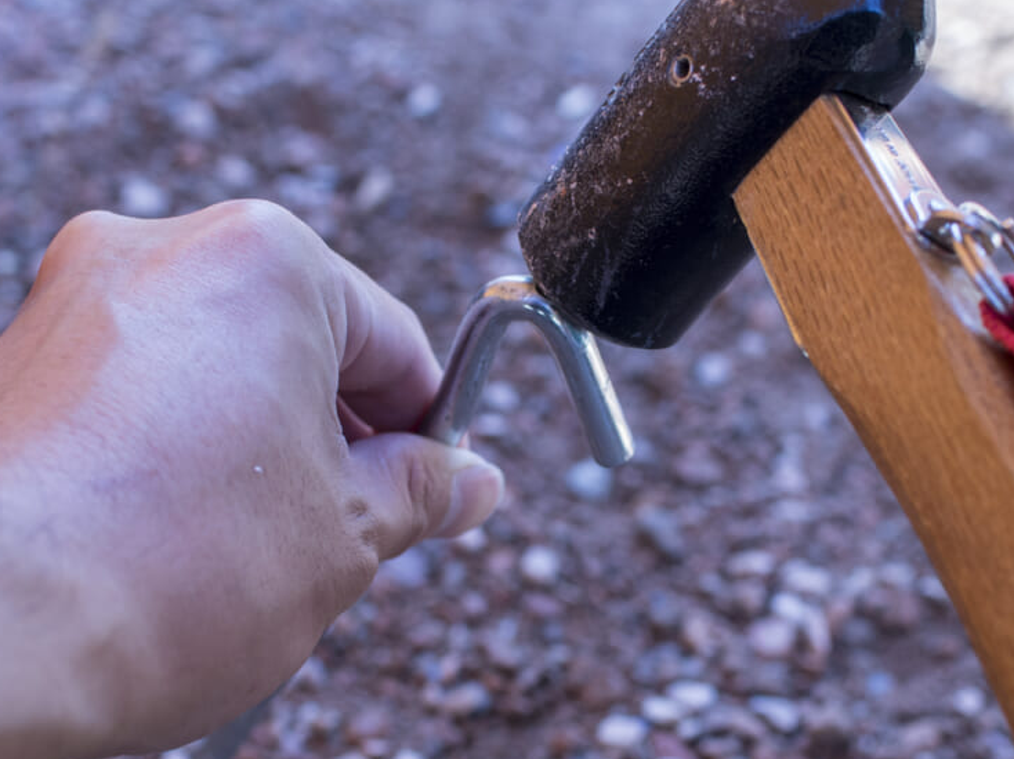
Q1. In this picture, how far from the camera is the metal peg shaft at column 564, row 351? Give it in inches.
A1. 13.9 in

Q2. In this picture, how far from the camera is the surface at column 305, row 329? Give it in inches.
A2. 12.9 in

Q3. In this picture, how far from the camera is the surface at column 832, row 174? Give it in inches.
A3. 12.2 in

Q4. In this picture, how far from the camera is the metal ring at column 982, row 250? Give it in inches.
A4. 11.7 in

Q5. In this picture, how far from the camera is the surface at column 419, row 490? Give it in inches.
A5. 14.0 in

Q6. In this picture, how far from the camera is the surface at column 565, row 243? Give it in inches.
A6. 13.4 in

